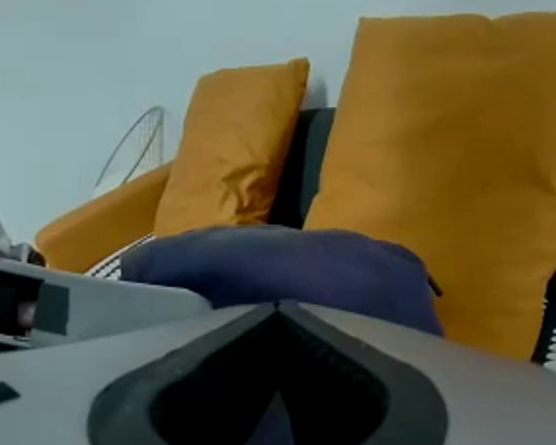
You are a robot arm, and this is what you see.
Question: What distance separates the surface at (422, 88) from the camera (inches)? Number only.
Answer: 13

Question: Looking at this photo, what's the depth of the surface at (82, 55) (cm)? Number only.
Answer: 132

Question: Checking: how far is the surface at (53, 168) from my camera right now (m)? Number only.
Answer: 1.40

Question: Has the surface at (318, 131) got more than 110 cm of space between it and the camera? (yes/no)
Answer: no

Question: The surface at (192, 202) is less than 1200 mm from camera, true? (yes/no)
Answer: yes

